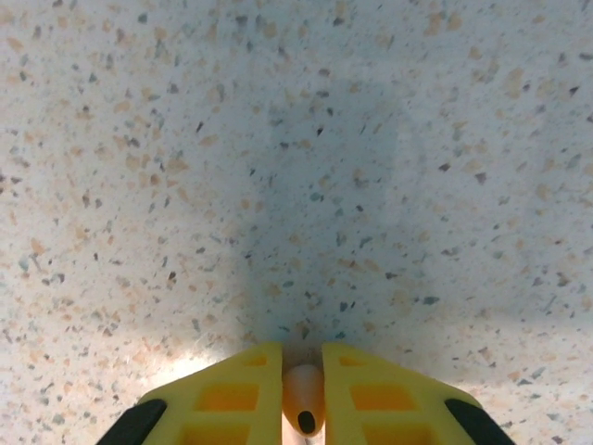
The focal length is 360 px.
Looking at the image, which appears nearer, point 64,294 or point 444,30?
point 444,30

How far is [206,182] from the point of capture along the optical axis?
0.086 metres

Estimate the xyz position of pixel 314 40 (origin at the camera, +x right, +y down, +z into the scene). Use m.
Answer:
(0.004, -0.040, 0.077)

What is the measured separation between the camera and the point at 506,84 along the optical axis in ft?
0.251

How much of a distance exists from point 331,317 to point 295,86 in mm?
56

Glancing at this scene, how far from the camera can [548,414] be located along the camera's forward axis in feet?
0.305

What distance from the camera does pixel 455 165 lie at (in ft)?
0.266

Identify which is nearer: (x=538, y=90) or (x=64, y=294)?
(x=538, y=90)

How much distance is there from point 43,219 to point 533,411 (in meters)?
0.136

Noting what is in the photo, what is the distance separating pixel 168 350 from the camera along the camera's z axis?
0.320ft

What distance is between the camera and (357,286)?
89mm

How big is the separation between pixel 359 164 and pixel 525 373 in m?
0.068

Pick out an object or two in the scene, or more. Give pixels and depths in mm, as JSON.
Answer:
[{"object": "small pale pink plastic earbud", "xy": [303, 401], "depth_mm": 85}, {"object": "speckled beige worktop", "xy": [279, 139], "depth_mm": 83}]

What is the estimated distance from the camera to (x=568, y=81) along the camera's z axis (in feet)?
0.247

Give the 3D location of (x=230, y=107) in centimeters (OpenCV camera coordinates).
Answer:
(-1.5, -2.7, 8.2)

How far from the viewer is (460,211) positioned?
0.273 ft
